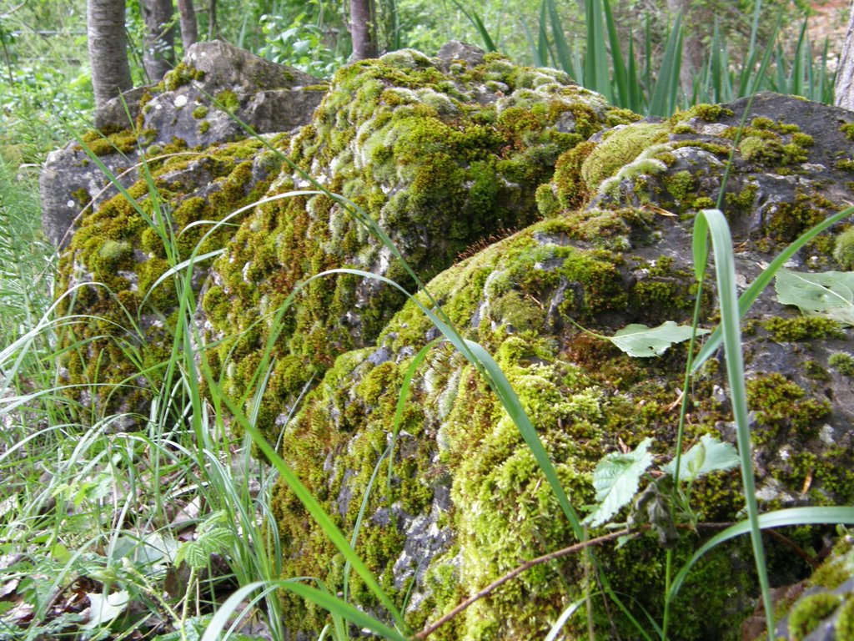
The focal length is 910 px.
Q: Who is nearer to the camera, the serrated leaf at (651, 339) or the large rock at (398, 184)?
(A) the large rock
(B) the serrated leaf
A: (B) the serrated leaf
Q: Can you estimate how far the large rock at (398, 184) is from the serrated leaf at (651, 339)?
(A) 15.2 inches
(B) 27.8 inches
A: (A) 15.2 inches
